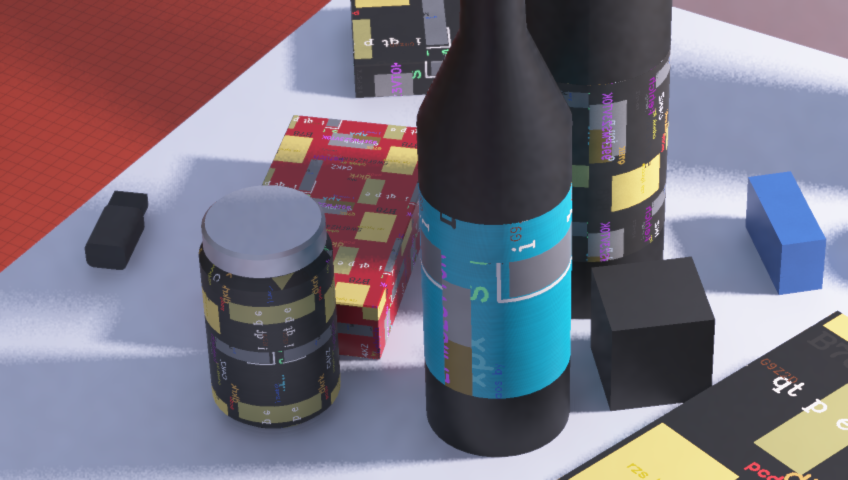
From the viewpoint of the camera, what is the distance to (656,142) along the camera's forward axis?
1.400 meters

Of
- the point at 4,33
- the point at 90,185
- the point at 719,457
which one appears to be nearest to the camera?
the point at 719,457

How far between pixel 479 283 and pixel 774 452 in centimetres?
17.0

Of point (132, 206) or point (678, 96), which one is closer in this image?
point (132, 206)

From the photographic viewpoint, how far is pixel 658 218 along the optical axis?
1436 mm

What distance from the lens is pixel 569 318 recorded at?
1.342 metres

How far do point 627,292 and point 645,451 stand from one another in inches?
4.10

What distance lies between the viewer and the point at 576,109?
1.365 m

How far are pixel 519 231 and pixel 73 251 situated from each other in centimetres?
34.3

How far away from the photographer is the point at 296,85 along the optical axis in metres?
1.642

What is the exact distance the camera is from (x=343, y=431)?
138.0 centimetres

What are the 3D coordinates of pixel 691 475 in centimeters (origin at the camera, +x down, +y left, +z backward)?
(11.6, -13.2, -129.5)

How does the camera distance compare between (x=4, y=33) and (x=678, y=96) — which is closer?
(x=678, y=96)

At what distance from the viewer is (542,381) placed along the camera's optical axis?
133.9 centimetres

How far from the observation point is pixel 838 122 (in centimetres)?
159.4

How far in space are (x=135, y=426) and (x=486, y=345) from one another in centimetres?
20.2

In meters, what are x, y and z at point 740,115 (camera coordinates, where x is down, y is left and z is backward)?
(-0.076, -0.193, -1.603)

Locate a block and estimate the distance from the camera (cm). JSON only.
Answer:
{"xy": [651, 332], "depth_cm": 135.8}
